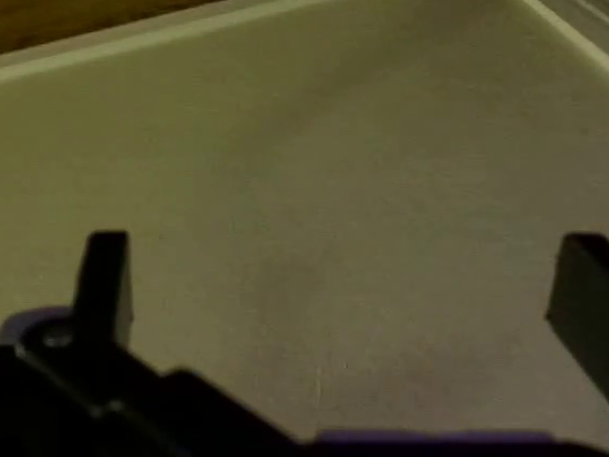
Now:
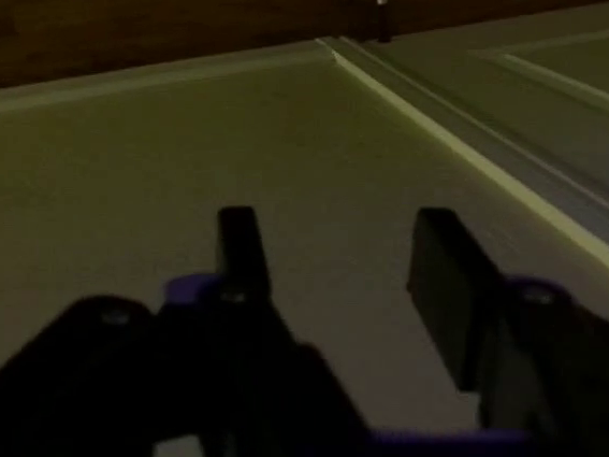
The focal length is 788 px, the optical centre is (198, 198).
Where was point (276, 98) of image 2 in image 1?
[421, 18]
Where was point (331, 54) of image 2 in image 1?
out of view
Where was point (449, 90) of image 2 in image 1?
out of view
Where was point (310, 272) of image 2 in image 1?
[461, 223]
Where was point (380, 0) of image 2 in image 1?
out of view
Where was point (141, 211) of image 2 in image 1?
[290, 155]
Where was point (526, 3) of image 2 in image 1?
out of view
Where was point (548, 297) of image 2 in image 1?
on the gripper
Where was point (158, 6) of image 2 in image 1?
out of view
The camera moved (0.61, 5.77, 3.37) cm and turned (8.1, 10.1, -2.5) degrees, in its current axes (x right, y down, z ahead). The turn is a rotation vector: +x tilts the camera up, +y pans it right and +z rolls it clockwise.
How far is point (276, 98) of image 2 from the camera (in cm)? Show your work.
In image 1: (421, 18)
Lens distortion: small
With the camera's turn undone = (421, 18) rotated by (-8.1, -10.1, 2.5) degrees = (278, 143)
Parallax in y = 143 − 98 = 45 px
Pixels from centre = 143 − 198 = -55 px
Depth = (focal length × move down − pixels from centre × move ahead) ÷ parallax = (788 × 5.77 − (-55) × 3.37) ÷ 45 = (4546.76 − (-185.35)) ÷ 45 = 4732.11 ÷ 45 = 105.2 cm
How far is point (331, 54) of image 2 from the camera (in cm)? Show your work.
In image 1: out of view, so can't triangulate
Depth ≈ 121.9 cm
